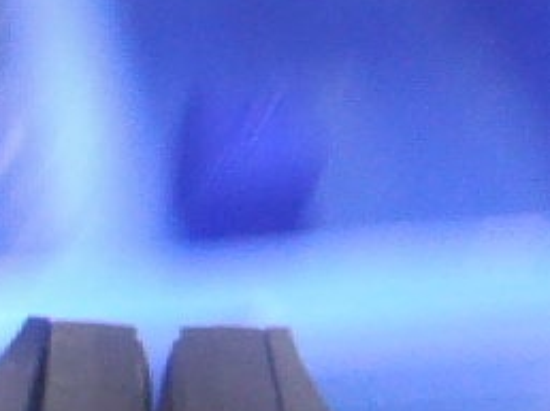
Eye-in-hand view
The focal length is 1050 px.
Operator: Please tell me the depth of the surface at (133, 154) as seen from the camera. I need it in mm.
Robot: 488 millimetres
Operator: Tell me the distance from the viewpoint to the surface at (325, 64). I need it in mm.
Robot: 557 millimetres
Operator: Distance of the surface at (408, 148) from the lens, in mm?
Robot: 522 millimetres
